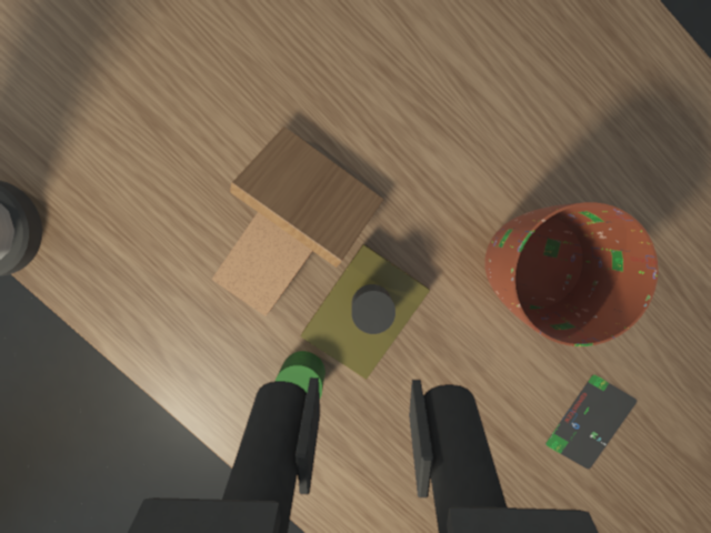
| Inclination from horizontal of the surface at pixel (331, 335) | 0° |
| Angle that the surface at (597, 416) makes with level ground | 0° |
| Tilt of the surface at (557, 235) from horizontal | 0° |
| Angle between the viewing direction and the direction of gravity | 7° |
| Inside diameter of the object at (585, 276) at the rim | 10 centimetres |
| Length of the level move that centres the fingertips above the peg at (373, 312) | 4 centimetres |
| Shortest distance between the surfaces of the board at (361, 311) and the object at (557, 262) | 5 centimetres |
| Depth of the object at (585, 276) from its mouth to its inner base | 9 centimetres |
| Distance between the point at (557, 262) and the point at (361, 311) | 19 centimetres |
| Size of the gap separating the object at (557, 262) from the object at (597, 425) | 8 centimetres |
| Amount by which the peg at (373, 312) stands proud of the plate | 3 centimetres |
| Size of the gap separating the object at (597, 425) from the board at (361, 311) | 19 centimetres |
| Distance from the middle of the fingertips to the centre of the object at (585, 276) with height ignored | 17 centimetres |
